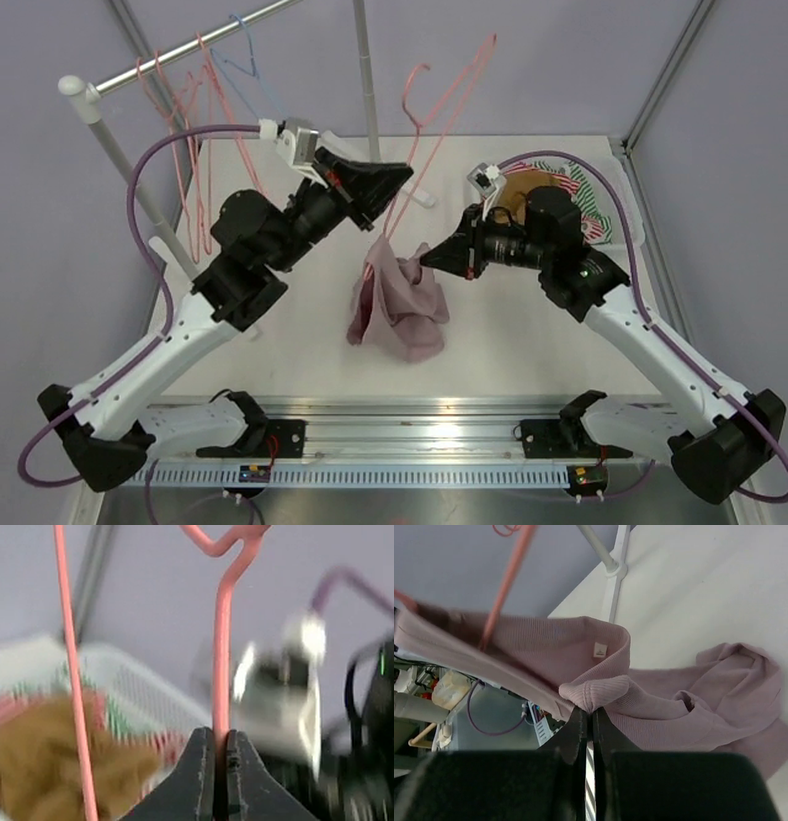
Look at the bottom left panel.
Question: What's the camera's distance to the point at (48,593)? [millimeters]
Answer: 953 mm

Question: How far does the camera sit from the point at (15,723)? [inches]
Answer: 23.7 in

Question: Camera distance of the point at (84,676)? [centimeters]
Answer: 81.8 cm

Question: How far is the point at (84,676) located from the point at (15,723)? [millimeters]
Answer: 223 mm

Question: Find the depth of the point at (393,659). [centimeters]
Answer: 27.6 cm

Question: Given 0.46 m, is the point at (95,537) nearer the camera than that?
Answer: Nope

